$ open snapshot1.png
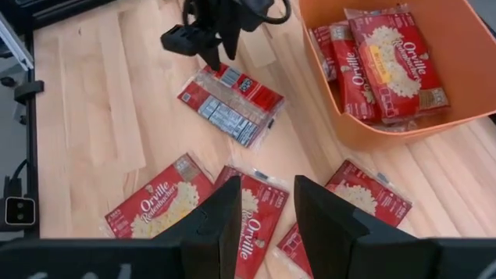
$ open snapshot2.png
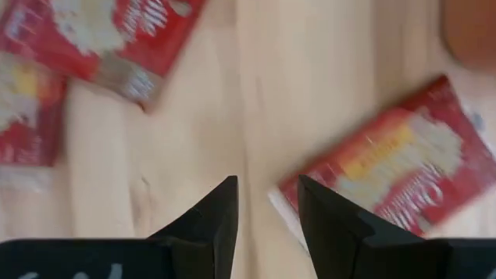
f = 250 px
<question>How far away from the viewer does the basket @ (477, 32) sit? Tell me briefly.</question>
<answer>It's about 0.179m away.</answer>
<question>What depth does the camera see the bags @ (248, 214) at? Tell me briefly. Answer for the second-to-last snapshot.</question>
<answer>0.355m from the camera.</answer>
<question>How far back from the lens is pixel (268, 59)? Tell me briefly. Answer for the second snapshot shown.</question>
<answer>Roughly 0.197m from the viewpoint.</answer>
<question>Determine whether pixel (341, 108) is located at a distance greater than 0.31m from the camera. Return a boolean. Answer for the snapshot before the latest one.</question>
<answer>true</answer>
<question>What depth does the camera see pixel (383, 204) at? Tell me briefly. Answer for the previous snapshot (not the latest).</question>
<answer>Pixel (383, 204) sits about 0.340m away.</answer>
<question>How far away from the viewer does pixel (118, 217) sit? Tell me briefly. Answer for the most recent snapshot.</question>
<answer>It's roughly 0.189m from the lens.</answer>
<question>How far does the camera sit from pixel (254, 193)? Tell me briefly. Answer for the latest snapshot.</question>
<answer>Roughly 0.200m from the viewpoint.</answer>
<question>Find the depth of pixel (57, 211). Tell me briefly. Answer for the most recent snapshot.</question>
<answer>It's 0.184m away.</answer>
